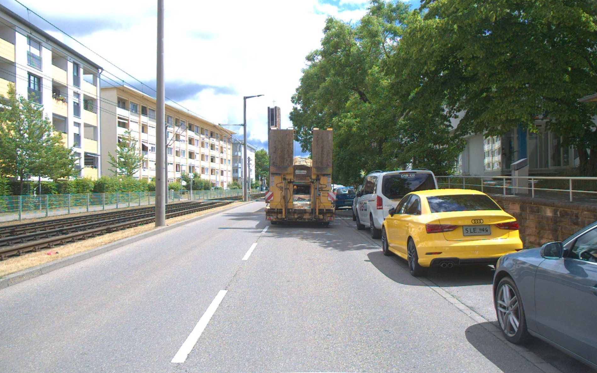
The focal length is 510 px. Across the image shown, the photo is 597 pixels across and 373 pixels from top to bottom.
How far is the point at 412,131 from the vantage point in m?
22.2

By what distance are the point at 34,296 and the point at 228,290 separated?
2613 millimetres

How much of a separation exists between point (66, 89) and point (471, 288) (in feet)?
155

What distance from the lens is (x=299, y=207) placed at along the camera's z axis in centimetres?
1859

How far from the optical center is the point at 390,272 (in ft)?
29.9

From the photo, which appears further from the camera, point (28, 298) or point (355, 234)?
point (355, 234)

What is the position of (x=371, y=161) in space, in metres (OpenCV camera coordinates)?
(4.05, -1.33, 28.34)

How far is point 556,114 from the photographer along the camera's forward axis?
15568 millimetres

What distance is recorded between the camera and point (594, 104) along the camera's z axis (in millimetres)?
15127

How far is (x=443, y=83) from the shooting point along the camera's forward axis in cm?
1992

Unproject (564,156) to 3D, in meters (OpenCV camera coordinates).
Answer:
(15.37, -1.62, 29.37)

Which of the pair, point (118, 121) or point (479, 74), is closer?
point (479, 74)

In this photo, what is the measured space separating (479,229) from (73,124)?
4704cm

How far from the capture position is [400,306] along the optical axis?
6.59 m

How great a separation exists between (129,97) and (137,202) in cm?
3791

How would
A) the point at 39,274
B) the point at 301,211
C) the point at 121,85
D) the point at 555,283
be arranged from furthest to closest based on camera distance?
1. the point at 121,85
2. the point at 301,211
3. the point at 39,274
4. the point at 555,283

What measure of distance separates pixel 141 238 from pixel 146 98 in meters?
68.5

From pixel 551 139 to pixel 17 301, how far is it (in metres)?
26.1

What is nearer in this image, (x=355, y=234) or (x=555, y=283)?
(x=555, y=283)

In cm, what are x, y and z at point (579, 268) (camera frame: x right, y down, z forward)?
(224, 62, 405)

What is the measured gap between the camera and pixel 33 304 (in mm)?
6448

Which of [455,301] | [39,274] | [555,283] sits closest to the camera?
[555,283]

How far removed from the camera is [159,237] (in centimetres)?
1457
